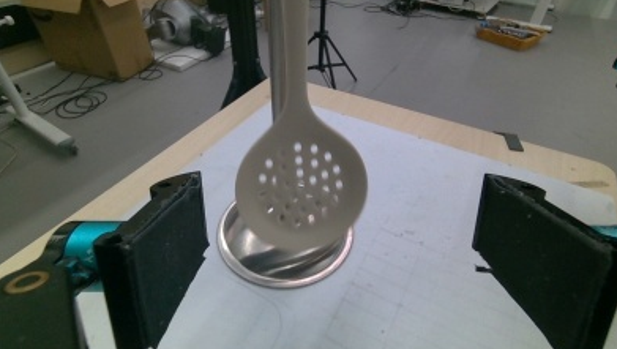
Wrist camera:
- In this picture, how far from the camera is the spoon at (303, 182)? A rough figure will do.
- 1 foot
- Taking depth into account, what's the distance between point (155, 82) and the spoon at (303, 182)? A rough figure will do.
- 6 feet
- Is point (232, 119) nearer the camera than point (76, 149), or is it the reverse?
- point (232, 119)
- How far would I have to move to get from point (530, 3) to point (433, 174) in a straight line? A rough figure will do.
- 12 feet
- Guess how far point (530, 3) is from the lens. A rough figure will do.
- 10 feet
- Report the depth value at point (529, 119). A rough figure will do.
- 6 feet
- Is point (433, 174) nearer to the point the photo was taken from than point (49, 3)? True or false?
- true
